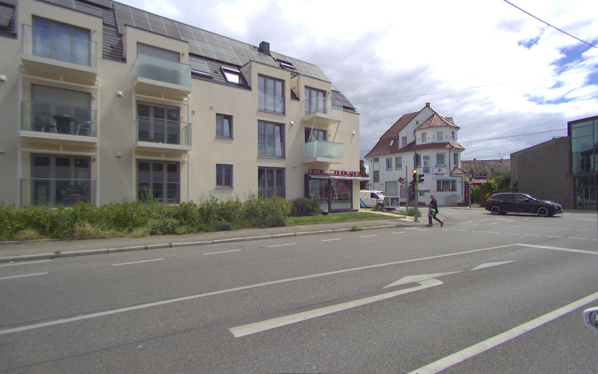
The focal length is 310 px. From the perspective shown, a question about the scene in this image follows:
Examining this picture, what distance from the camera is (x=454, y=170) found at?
40.0m

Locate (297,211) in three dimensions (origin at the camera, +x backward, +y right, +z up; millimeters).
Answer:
(-18501, -235, -1291)

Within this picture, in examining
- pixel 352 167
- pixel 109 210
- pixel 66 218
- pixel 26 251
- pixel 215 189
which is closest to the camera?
pixel 26 251

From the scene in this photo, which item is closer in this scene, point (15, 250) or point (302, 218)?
point (15, 250)

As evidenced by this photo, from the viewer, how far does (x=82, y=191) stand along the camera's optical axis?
1255cm

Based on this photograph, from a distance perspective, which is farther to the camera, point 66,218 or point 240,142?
point 240,142

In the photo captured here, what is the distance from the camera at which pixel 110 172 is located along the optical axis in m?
14.2

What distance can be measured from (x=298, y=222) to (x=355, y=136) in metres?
11.4

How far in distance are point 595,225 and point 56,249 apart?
2174 centimetres

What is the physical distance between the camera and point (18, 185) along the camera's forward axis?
483 inches

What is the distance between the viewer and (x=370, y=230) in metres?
13.8

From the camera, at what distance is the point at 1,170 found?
12.0m

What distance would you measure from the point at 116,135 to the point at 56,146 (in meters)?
2.31

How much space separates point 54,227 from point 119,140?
19.5 feet

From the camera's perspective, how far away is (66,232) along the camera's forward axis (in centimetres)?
957

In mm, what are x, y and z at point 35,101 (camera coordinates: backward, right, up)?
(-11488, -9947, 3157)

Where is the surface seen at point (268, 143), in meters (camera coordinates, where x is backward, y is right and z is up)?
(-19.63, -2.09, 2.82)

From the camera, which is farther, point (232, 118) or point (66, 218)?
point (232, 118)

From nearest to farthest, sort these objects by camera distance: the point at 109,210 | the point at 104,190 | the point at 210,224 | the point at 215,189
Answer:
the point at 109,210
the point at 210,224
the point at 104,190
the point at 215,189

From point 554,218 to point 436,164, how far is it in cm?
2290

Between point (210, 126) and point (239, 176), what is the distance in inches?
122

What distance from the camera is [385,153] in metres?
46.7

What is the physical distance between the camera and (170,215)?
11.5m
